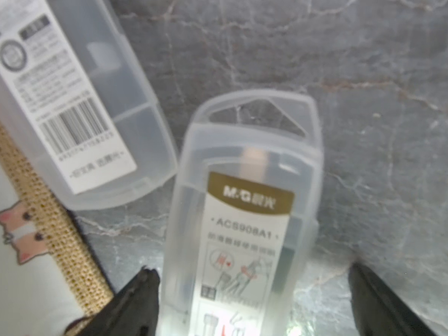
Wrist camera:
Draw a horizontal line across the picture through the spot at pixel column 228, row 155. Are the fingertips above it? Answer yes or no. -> no
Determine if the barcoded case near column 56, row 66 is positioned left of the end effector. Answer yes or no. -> yes
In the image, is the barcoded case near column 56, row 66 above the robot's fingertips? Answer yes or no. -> yes
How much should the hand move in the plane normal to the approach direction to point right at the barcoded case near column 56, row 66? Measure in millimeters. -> 54 to the left and 73 up
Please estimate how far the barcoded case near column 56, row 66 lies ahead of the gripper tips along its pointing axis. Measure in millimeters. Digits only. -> 6
